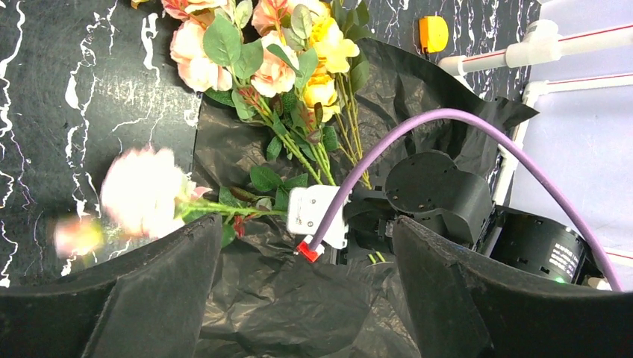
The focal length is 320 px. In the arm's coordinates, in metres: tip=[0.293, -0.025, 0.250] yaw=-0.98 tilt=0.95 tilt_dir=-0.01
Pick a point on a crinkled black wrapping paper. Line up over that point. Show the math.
Crinkled black wrapping paper: pixel (293, 309)
Where the gripper would land: (168, 174)
Offset right in the picture ≈ 0.155 m
Offset up in the picture ≈ -0.202 m
Picture right, in the arm's axes = (cos(yaw), sin(yaw)) = (cos(-0.98), sin(-0.98)) = (0.557, -0.830)
Picture up, in the arm's axes = (-sin(yaw), cos(yaw)) = (0.830, 0.557)
Move = offset right × picture right + offset up × picture up = 0.155 × (0.557, -0.830) + (-0.202) × (0.830, 0.557) = (-0.081, -0.241) m
Target = tip + move = (0.293, -0.025) + (-0.081, -0.241) = (0.212, -0.266) m
Distance to move = √((-0.081)² + (-0.241)²) = 0.254 m
Lined up before the move (within 0.02 m)? 0.254 ≥ 0.02, so no
